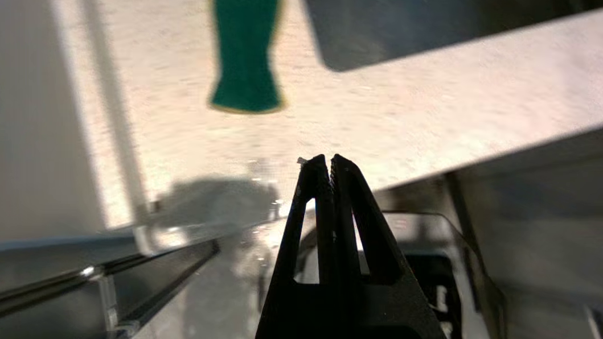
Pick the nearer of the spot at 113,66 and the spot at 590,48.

spot at 113,66

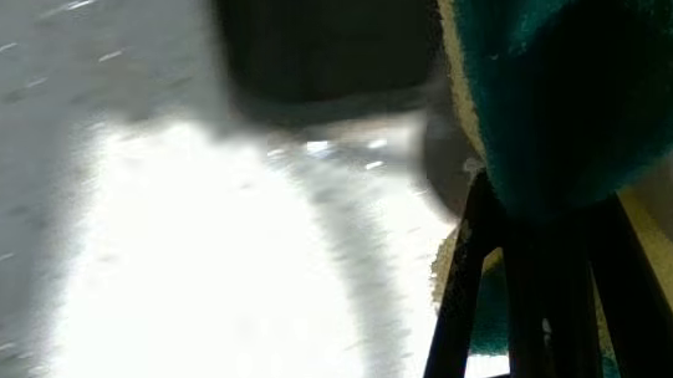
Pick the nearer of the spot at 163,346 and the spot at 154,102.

spot at 154,102

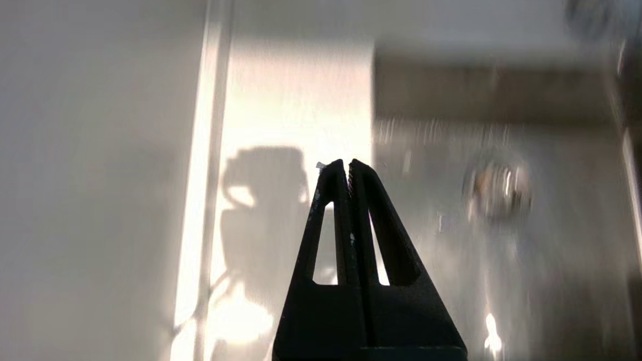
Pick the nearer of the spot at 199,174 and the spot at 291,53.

spot at 199,174

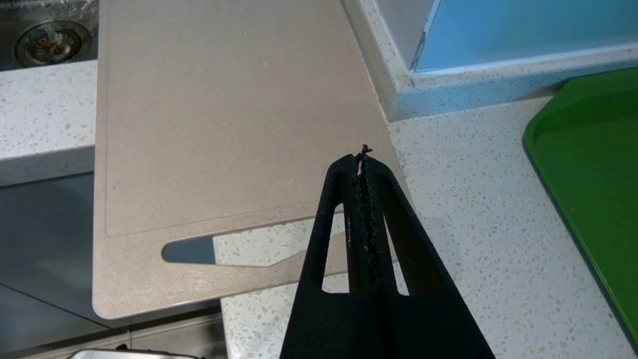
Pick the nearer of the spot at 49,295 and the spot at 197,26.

spot at 197,26

